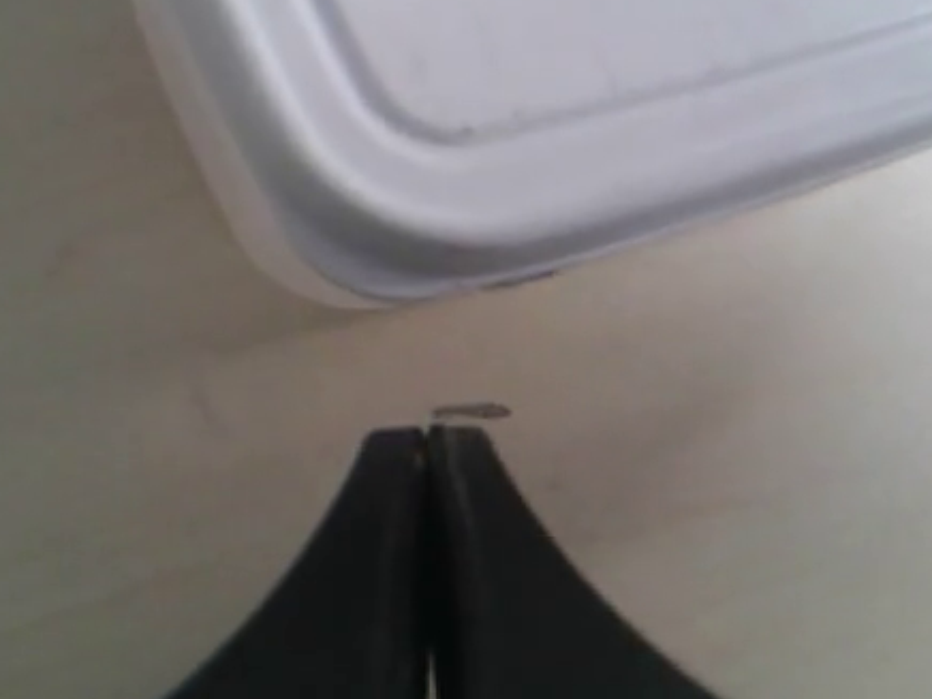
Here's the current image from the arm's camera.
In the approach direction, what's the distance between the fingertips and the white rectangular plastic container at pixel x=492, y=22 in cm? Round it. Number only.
3
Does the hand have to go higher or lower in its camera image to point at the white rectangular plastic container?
up
